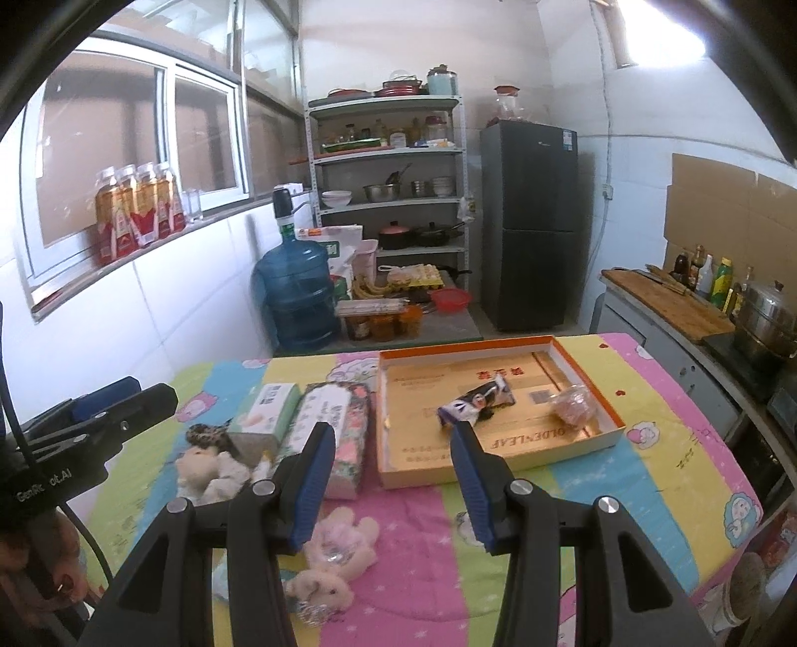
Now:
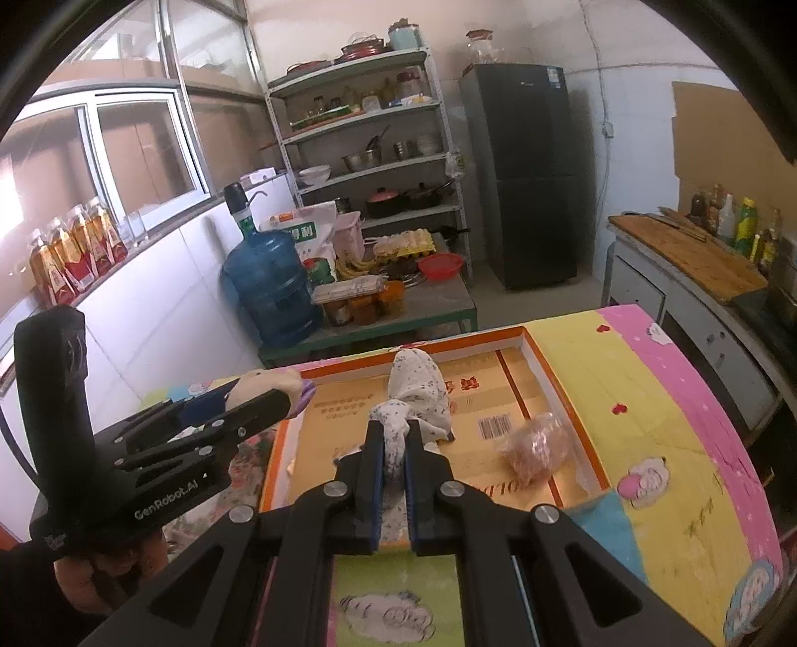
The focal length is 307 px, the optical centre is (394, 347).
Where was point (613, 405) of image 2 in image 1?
[616, 390]
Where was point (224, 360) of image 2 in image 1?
[247, 353]
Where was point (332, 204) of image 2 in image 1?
[359, 228]
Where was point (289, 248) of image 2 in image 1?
[324, 260]
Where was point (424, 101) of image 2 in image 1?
[448, 146]
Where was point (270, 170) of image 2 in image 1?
[299, 186]
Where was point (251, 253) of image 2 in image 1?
[287, 257]
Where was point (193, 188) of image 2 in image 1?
[235, 185]
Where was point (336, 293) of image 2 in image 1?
[359, 309]
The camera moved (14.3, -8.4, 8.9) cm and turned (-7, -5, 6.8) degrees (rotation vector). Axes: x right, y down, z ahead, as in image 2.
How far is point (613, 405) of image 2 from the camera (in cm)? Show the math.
In image 1: (616, 390)
Lens distortion: too large to triangulate
Depth by eye ≈ 26.6 cm
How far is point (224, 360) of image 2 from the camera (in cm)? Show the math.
In image 1: (247, 353)
Lens distortion: too large to triangulate
Depth by eye ≈ 87.7 cm
